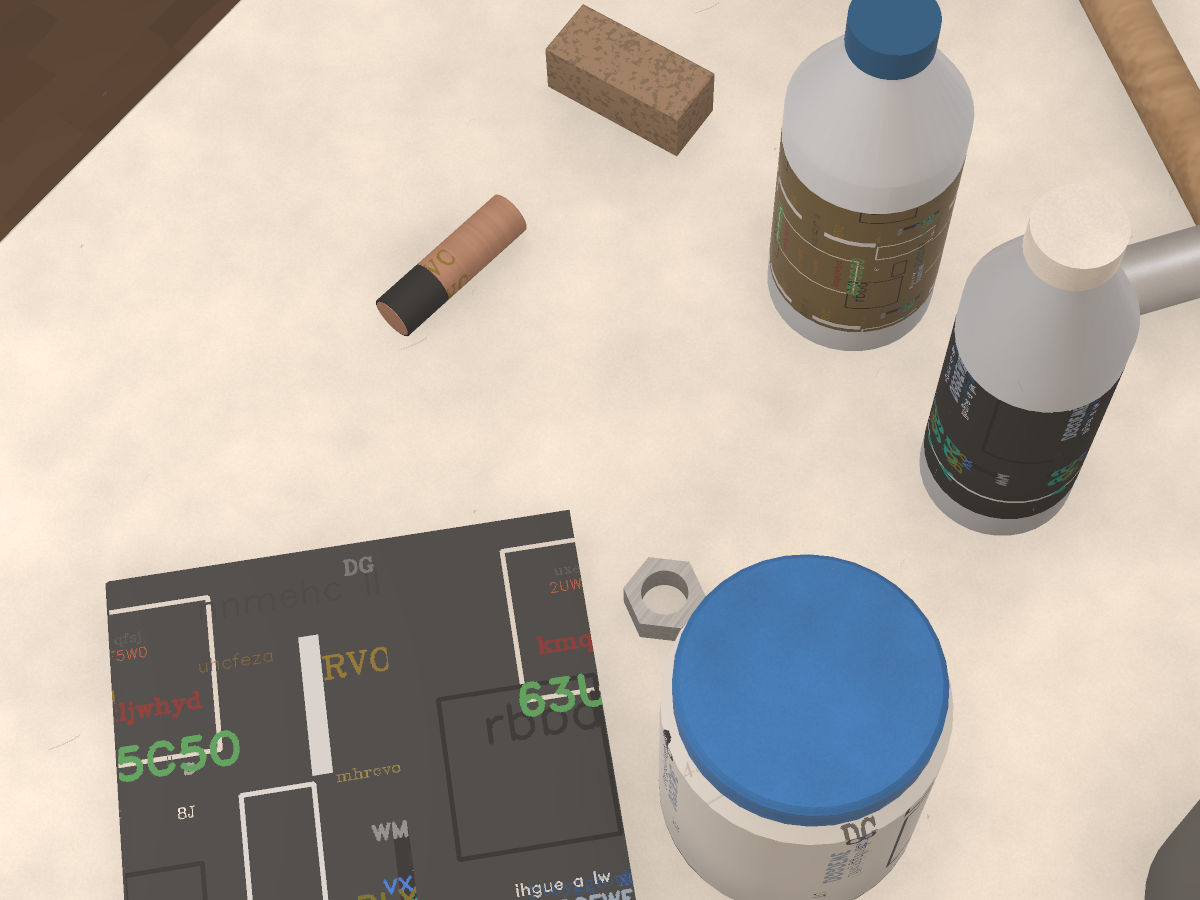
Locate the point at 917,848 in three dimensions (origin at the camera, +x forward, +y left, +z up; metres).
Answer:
(0.704, -0.108, -0.136)

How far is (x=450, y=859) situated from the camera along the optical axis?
2.270 ft

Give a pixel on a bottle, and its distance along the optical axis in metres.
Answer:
[868,177], 0.687 metres

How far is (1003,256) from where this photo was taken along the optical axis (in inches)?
25.60

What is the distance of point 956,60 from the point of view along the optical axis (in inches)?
33.40

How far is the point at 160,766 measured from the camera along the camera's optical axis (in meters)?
0.71

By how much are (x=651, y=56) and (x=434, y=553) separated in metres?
0.22

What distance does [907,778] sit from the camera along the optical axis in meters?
0.60

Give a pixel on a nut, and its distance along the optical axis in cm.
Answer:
(657,577), 74.1 cm

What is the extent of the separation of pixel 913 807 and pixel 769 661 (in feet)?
0.21

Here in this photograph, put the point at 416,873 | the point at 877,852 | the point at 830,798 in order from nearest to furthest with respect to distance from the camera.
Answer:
the point at 830,798 → the point at 877,852 → the point at 416,873

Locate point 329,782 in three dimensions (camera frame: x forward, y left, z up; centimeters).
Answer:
(70.4, 9.2, -11.3)

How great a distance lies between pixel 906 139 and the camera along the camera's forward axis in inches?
26.75

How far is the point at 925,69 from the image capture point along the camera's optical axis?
67.1 cm

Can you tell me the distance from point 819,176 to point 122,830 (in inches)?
12.72

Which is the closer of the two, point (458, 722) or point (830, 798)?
point (830, 798)

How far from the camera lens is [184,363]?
793mm

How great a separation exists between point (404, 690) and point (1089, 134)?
35.7cm

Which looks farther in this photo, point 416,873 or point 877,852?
point 416,873
